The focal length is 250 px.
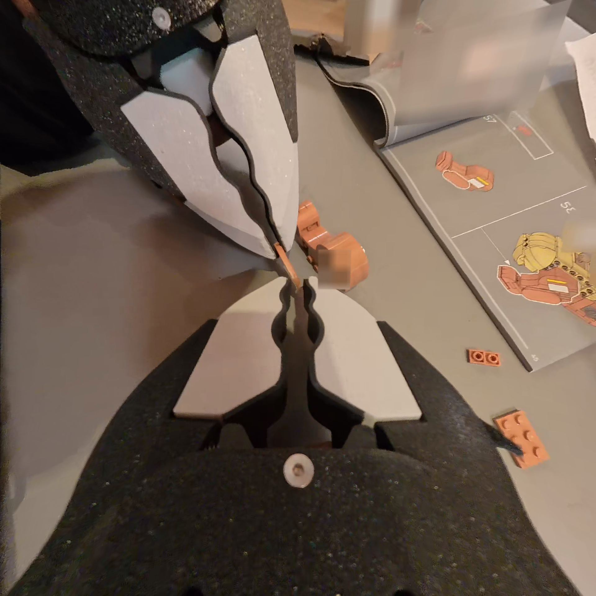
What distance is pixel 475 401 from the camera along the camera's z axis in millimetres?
144

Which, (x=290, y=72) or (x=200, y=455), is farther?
(x=290, y=72)

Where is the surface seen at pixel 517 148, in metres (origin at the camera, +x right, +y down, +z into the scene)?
(0.175, -0.119, 0.199)

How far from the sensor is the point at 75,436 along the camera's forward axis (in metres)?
0.143

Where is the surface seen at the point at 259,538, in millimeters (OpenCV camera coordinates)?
(-6, 40, 41)

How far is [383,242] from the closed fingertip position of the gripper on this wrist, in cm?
7.8

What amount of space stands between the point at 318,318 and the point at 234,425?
0.161 ft

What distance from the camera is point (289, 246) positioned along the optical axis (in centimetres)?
14.8

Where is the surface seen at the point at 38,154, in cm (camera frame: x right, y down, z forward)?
(-21.6, -12.0, 20.9)

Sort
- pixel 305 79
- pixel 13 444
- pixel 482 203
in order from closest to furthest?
pixel 13 444 < pixel 482 203 < pixel 305 79

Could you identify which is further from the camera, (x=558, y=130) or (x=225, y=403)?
(x=558, y=130)

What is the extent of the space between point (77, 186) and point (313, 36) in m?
0.244

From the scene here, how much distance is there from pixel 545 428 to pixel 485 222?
133 mm

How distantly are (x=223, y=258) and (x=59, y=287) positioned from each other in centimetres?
11.6

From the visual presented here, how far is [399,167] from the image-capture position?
7.68 inches

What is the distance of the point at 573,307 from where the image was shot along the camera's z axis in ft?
0.513

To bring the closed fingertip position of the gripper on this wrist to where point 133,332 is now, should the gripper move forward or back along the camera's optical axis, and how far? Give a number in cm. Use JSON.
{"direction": "forward", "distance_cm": 1.9}

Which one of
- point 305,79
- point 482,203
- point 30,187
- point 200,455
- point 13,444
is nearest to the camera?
point 200,455

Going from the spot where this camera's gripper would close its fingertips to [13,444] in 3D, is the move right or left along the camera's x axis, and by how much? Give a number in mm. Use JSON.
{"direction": "left", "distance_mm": 162}

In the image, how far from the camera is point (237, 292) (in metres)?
0.170

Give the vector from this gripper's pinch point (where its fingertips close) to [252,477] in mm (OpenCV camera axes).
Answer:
(-9, 44, -96)

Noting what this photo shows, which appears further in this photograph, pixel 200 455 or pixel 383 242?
pixel 383 242

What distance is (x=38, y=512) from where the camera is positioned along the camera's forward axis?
0.132 m

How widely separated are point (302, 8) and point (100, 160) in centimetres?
27.2

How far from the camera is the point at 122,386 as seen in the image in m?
0.152

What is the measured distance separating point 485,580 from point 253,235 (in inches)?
5.27

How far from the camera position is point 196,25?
0.319ft
